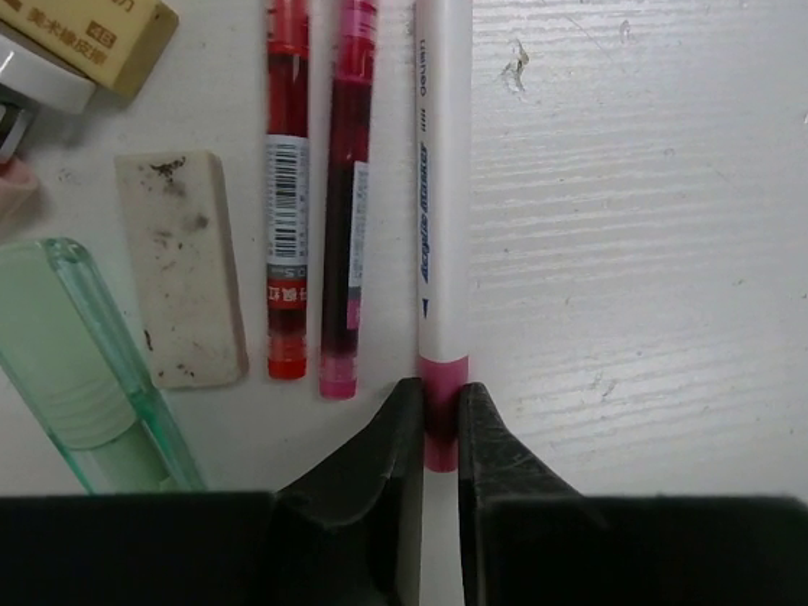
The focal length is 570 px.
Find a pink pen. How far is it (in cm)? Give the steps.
Position in the image: (444, 0)
Edges: (419, 223), (469, 223)
Size in pixels = 469 - 419 = 50 px
Physical size ~ 1.2 cm
Distance = focal length * physical size / size in pixels = 570 * 1.2 / 50 = 13.7 cm
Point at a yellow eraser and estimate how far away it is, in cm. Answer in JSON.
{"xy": [104, 25], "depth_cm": 11.6}
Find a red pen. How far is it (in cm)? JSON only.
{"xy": [286, 15], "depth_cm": 12.6}
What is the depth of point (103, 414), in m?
0.132
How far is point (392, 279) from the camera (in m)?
0.145
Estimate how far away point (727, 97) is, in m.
0.146
